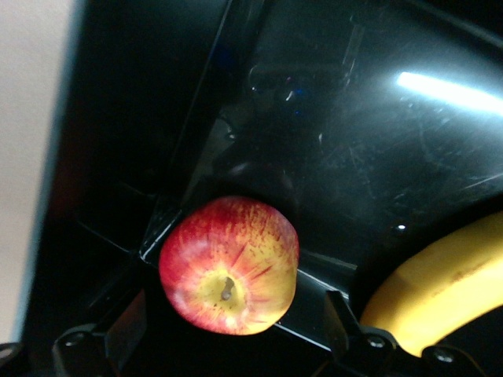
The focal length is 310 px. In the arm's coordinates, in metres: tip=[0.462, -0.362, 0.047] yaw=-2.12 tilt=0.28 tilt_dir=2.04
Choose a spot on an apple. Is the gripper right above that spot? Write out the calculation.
Apple: at (229, 258)
Spot straight below the gripper: (234, 306)
Offset right in the picture ≈ 0.003 m
Offset up in the picture ≈ 0.038 m
Picture right, in the arm's axes = (cos(yaw), sin(yaw)) = (cos(-2.12), sin(-2.12)) = (-0.522, -0.853)
Picture up, in the arm's axes = (-sin(yaw), cos(yaw)) = (0.853, -0.522)
Move = offset right × picture right + offset up × picture up = 0.003 × (-0.522, -0.853) + 0.038 × (0.853, -0.522) = (0.031, -0.022) m
New position = tip + move = (0.462, -0.362) + (0.031, -0.022) = (0.493, -0.384) m
Length of the move = √(0.031² + (-0.022)²) = 0.038 m
Lined up (within 0.02 m)? 0.038 ≥ 0.02, so no
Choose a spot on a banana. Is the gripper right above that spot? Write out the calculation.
Banana: at (449, 284)
Spot straight below the gripper: (234, 306)
Offset right in the picture ≈ 0.113 m
Offset up in the picture ≈ 0.012 m
Picture right, in the arm's axes = (cos(yaw), sin(yaw)) = (cos(-2.12), sin(-2.12)) = (-0.522, -0.853)
Picture up, in the arm's axes = (-sin(yaw), cos(yaw)) = (0.853, -0.522)
Move = offset right × picture right + offset up × picture up = 0.113 × (-0.522, -0.853) + 0.012 × (0.853, -0.522) = (-0.049, -0.103) m
New position = tip + move = (0.462, -0.362) + (-0.049, -0.103) = (0.413, -0.465) m
Length of the move = √((-0.049)² + (-0.103)²) = 0.114 m
Lined up (within 0.02 m)? 0.114 ≥ 0.02, so no
